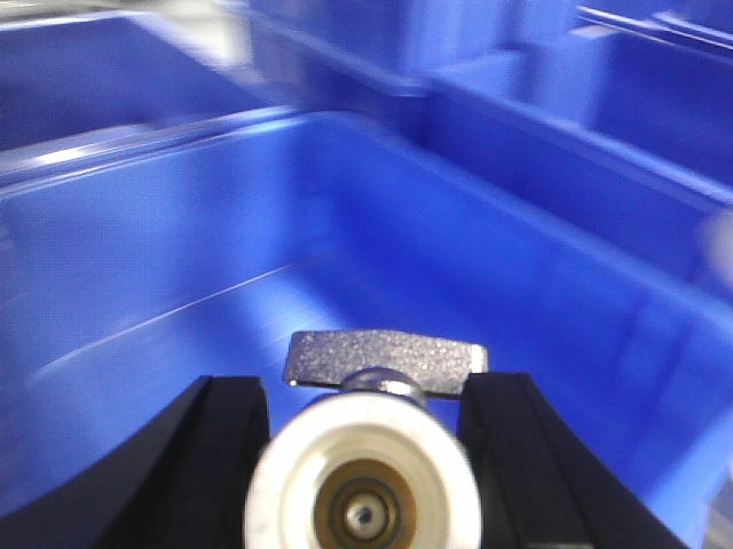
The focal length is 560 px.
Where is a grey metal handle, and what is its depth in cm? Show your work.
Location: (384, 358)
Edge pixels: (288, 353), (486, 370)
Size in pixels = sqrt((486 - 288)^2 + (370 - 353)^2) = 199 px
Actual size: about 4.0 cm
Distance = focal length * actual size / size in pixels = 560 * 4.0 / 199 = 11.3 cm
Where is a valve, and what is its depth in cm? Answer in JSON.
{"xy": [361, 486], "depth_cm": 9.0}
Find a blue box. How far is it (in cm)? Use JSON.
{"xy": [172, 263], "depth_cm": 50.4}
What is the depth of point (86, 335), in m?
0.484
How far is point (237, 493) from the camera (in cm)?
8.4
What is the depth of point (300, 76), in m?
0.818
